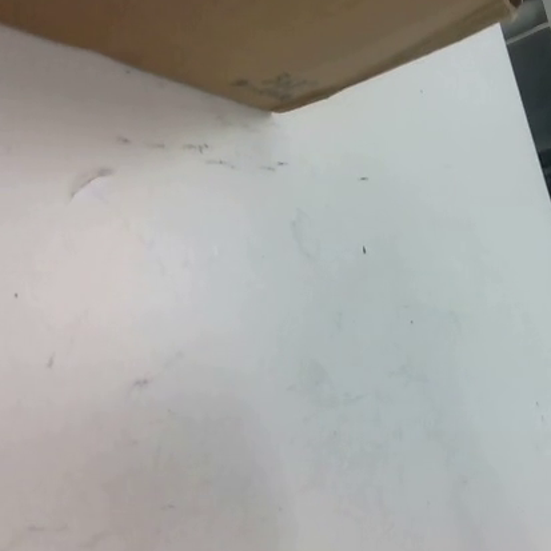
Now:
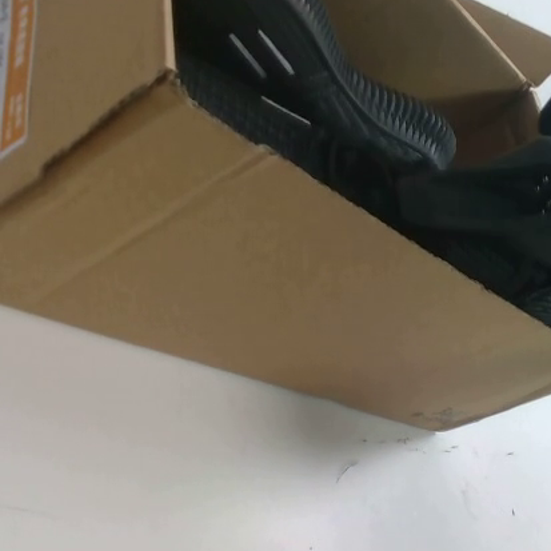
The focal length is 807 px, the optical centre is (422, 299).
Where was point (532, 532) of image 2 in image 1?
[389, 274]
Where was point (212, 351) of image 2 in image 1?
out of view
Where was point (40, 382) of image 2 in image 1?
out of view
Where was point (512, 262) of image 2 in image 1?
out of view
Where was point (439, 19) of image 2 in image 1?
out of view
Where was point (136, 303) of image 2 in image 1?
out of view
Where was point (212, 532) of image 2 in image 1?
out of view
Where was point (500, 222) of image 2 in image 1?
out of view
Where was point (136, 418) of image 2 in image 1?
out of view
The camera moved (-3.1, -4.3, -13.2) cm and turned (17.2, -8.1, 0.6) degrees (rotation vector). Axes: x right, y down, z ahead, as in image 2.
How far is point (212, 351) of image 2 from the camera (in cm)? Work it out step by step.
Match in image 1: out of view, so can't triangulate
Depth ≈ 34.9 cm
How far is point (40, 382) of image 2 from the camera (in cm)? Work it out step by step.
Match in image 1: out of view, so can't triangulate
Depth ≈ 29.1 cm
